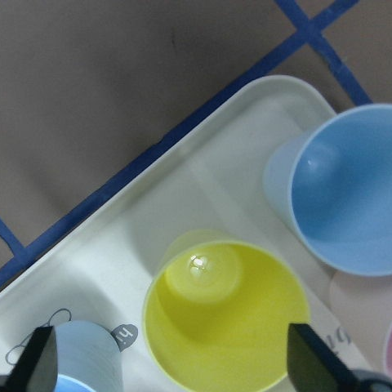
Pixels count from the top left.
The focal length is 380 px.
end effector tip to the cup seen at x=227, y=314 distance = 0.076 m
